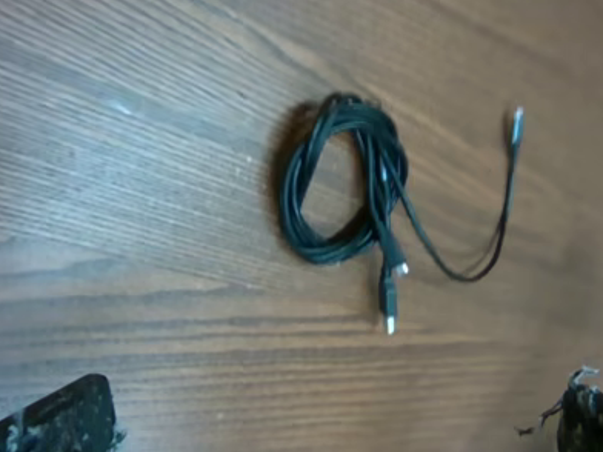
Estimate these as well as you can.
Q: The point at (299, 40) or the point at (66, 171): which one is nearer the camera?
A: The point at (66, 171)
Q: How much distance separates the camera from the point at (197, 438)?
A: About 31.2 cm
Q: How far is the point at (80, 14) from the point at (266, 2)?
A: About 11.1 cm
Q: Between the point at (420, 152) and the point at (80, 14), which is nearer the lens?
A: The point at (80, 14)
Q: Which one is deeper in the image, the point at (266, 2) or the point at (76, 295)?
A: The point at (266, 2)
